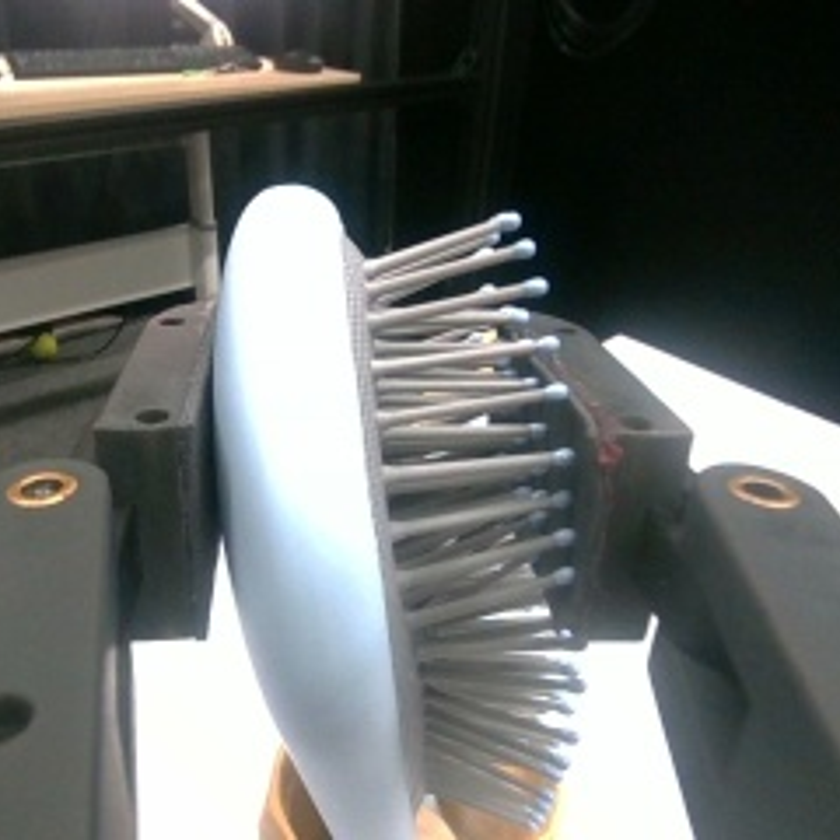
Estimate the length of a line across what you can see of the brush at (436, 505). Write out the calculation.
Real size: about 4.1 cm
Edges: (226, 520), (568, 497)
Size in the image = sqrt((568 - 226)^2 + (520 - 497)^2) = 343 px
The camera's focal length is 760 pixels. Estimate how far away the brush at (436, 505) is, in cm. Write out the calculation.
Depth = focal length * real size / size in the image = 760 * 4.1 / 343 = 9.1 cm
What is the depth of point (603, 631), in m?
0.09
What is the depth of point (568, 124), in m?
1.38
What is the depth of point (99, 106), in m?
1.01
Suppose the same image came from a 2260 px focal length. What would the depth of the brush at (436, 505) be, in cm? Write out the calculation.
Depth = focal length * real size / size in the image = 2260 * 4.1 / 343 = 27.0 cm
